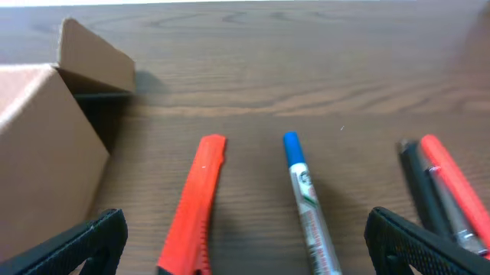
<question>By how much, and which way, is the cardboard near (53, 151) off to the side of the gripper in cm? Count right as positive.</question>
<answer>-12.8</answer>
<question>By how much, and which way, is the blue-capped marker near (317, 234) off to the side of the gripper in cm? Use signs: + is right.</question>
<answer>5.3</answer>
<question>What is the projected distance from the fingertips to the cardboard near (53, 151) along the approach direction in cm?</question>
<answer>7.4</answer>
<question>How far above or below the gripper's pointing line does the blue-capped marker near (317, 234) sit in the in-hand camera in cm? Positive means down.</question>
<answer>6.6</answer>
